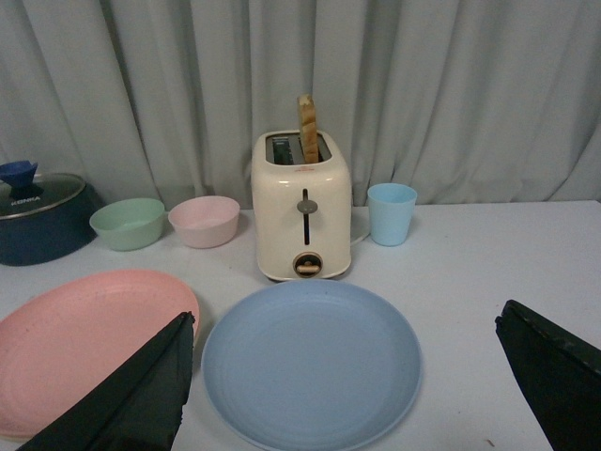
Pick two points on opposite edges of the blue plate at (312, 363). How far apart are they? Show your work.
True size ≈ 22.3 cm
Edges: (201, 365), (421, 365)
Size in pixels = 421 - 201 = 220 px
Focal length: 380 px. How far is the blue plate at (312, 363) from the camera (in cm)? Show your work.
Depth = focal length × true size / size in pixels = 380 × 22.3 / 220 = 38.5 cm
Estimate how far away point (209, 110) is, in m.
0.59
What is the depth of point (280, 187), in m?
0.45
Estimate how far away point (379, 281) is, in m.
0.53
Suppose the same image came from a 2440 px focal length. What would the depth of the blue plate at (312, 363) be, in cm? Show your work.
Depth = focal length × true size / size in pixels = 2440 × 22.3 / 220 = 247.3 cm
